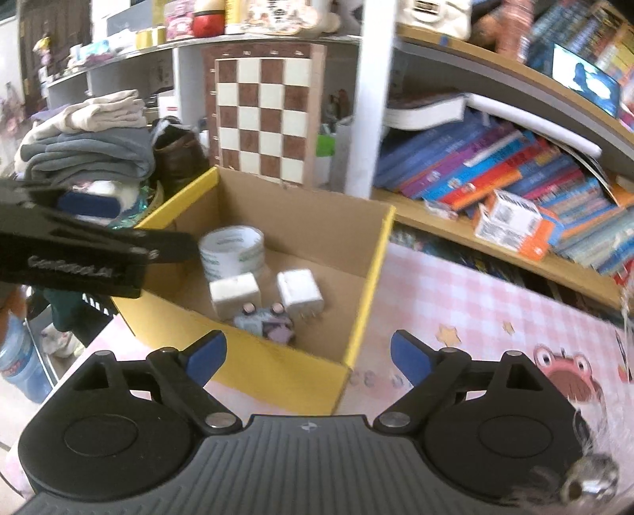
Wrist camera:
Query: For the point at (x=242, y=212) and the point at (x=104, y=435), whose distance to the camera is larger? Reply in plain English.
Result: the point at (x=242, y=212)
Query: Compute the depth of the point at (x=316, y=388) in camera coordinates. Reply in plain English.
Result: Roughly 20.1 cm from the viewpoint.
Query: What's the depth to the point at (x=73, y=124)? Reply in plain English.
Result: I'd say 26.8 cm.
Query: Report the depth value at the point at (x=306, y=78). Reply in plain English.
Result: It's 27.4 cm away.
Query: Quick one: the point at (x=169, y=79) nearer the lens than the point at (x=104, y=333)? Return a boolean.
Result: False
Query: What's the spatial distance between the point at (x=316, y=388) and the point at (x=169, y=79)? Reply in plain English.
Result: About 97.8 cm, straight-line.
